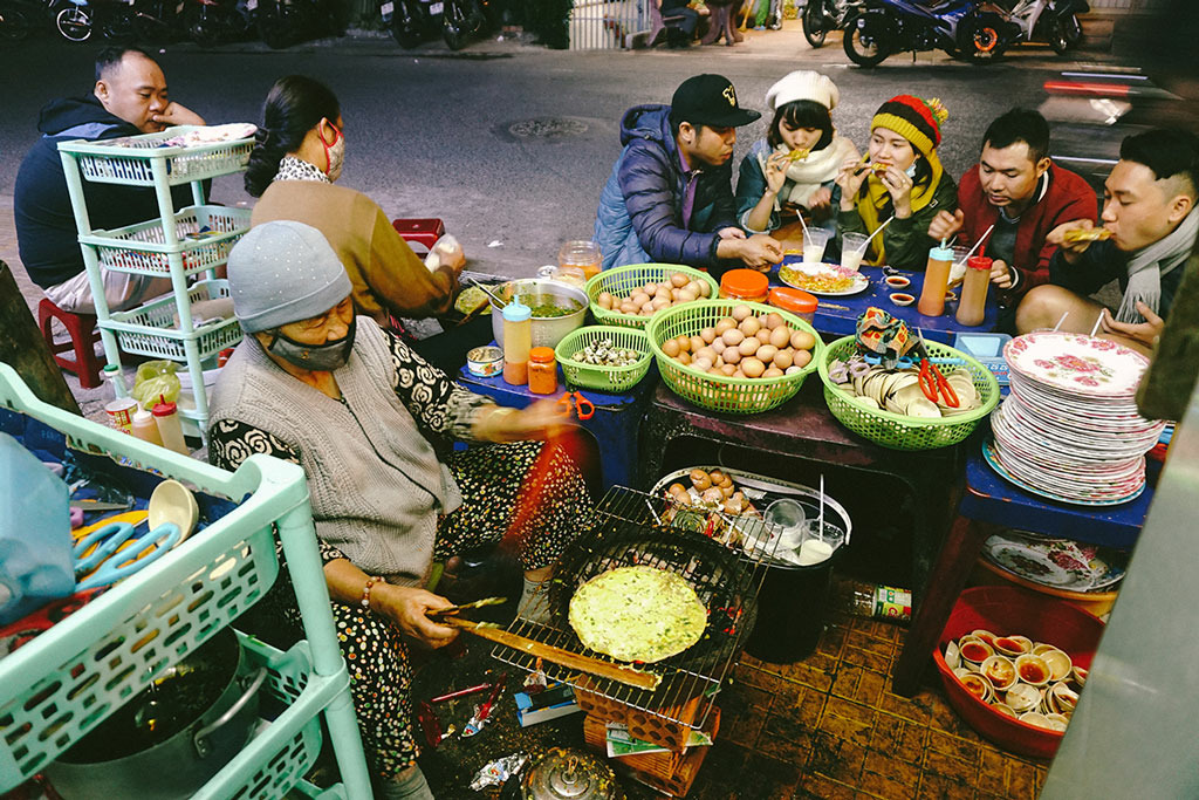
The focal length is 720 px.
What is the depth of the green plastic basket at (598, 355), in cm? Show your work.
Edge pixels: (555, 355), (653, 355)
True size ~ 39.7 cm
Size in pixels = 653 - 555 = 98 px
Depth = focal length * true size / size in pixels = 720 * 39.7 / 98 = 291.7 cm
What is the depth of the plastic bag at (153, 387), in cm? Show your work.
Edge pixels: (132, 388), (181, 388)
True size ~ 24.5 cm
Size in pixels = 181 - 132 = 49 px
Depth = focal length * true size / size in pixels = 720 * 24.5 / 49 = 360.0 cm
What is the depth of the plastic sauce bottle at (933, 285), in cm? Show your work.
Edge pixels: (942, 246), (929, 316)
True size ~ 32.1 cm
Size in pixels = sqrt((942 - 929)**2 + (316 - 246)**2) = 71 px
Depth = focal length * true size / size in pixels = 720 * 32.1 / 71 = 325.5 cm
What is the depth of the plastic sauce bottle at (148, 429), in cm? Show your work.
Edge pixels: (138, 408), (161, 446)
True size ~ 18.9 cm
Size in pixels = sqrt((161 - 138)**2 + (446 - 408)**2) = 44 px
Depth = focal length * true size / size in pixels = 720 * 18.9 / 44 = 309.3 cm
